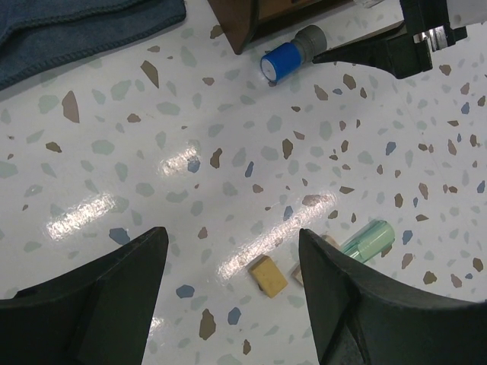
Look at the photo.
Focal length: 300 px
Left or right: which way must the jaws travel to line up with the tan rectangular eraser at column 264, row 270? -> right
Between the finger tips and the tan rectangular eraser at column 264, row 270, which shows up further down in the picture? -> the tan rectangular eraser at column 264, row 270
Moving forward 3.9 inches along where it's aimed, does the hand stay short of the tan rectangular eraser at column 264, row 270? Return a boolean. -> false
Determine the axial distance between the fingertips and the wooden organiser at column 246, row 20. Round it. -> roughly 7 inches
